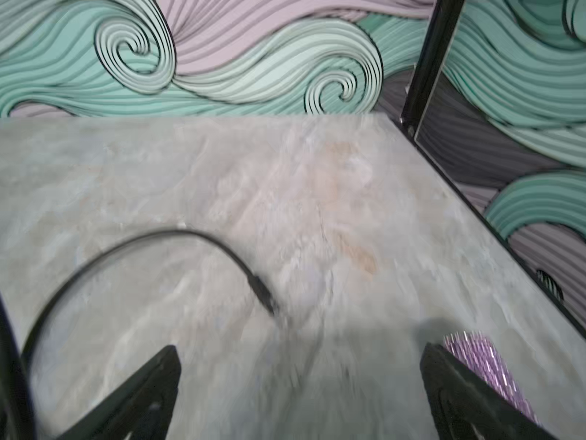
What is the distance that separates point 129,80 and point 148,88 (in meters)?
0.028

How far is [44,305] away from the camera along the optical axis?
193 mm

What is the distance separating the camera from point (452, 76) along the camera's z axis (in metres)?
0.387

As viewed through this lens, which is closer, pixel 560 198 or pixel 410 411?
pixel 410 411

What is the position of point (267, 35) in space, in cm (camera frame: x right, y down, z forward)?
(-4.0, -27.6, 39.2)

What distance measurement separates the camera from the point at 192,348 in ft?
0.568

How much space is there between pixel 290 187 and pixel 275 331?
0.162 metres

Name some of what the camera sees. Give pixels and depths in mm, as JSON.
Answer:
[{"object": "plug", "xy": [265, 296], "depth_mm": 198}]

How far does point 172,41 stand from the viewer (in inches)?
15.21

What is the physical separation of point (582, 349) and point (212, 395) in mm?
262

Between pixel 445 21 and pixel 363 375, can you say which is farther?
pixel 445 21

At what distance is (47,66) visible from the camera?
15.38 inches

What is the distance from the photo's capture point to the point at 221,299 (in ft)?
0.651

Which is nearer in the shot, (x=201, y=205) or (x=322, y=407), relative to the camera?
(x=322, y=407)

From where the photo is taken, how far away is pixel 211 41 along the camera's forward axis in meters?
0.391

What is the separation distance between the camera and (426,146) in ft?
1.512

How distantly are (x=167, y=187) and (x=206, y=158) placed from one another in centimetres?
6.9

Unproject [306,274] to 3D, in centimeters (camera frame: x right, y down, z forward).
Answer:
(1.2, 4.4, 21.5)
